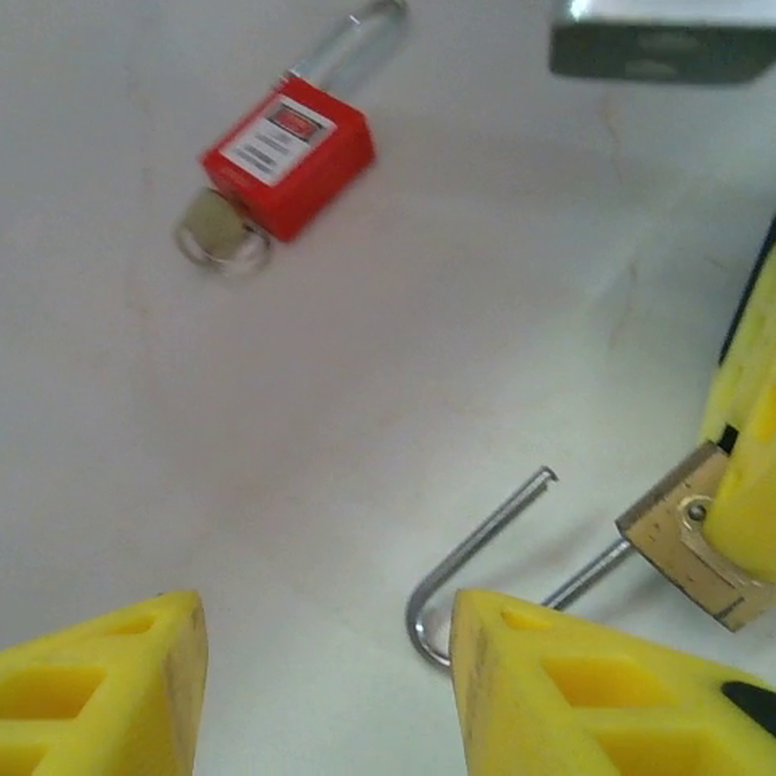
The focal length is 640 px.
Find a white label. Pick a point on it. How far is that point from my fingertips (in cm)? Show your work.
Where the fingertips would meet: pixel (326, 623), depth ~ 9.4 cm
White label: pixel (270, 146), depth ~ 20.7 cm
Ahead = object depth - fingertip depth = 20.7 - 9.4 = 11.3 cm
Right of the fingertips ~ -1.6 cm
Down from the fingertips ~ -11.3 cm
Straight-line distance = sqrt(ahead**2 + right**2 + down**2) = sqrt(11.3**2 + (-1.6)**2 + (-11.3)**2) = 16.1 cm
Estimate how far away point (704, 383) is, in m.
0.157
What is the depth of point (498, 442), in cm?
16.7
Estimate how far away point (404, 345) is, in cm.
18.6
